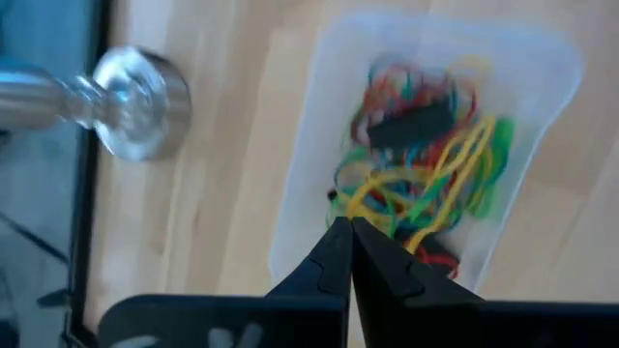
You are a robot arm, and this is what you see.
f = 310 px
[request] Distance from camera to the point at (x=148, y=58): does it exceed 30 inches?
[reply] no
[request] How far off is the bin at pixel (x=309, y=145) from whoever took this picture?
[reply] 11.7 inches
[request] Which of the point at (x=314, y=155) and the point at (x=414, y=128) is at the greater distance from the camera?
[reply] the point at (x=314, y=155)
[request] Along the camera's optical axis, how much farther is the point at (x=221, y=44) than the point at (x=534, y=284)?
[reply] 3.9 inches
[request] Give the depth of the point at (x=198, y=50) relative to the camera.
[reply] 13.5 inches
